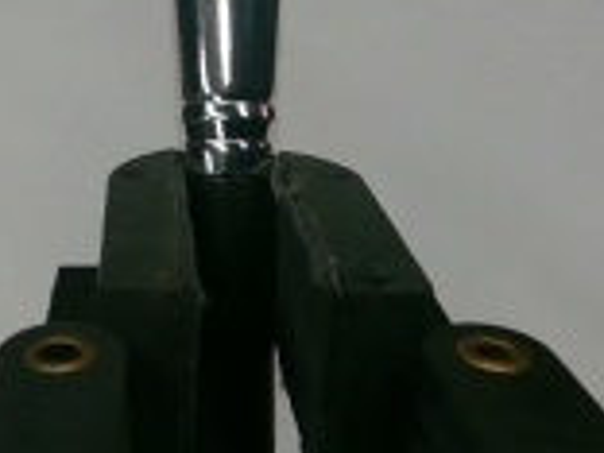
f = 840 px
1. Quick one: depth of the surface at <48, 261>?
Options: 8 cm | 40 cm | 14 cm | 24 cm
24 cm
2. Which one is farther, camera-wise: the surface at <400, 94> or the surface at <168, 342>?
Options: the surface at <168, 342> | the surface at <400, 94>
the surface at <400, 94>
3. which of the surface at <454, 32> and the surface at <454, 451> does the camera see from farther away
Options: the surface at <454, 32> | the surface at <454, 451>
the surface at <454, 32>
4. Checking: how far is the surface at <423, 87> from my camera right now?
Options: 16 cm | 28 cm
28 cm
5. Estimate how far from the lens the surface at <121, 102> is.
Options: 27 cm | 16 cm
27 cm
6. Now find how far the surface at <423, 87> is from the surface at <454, 451>.
Options: 23 cm | 34 cm
23 cm
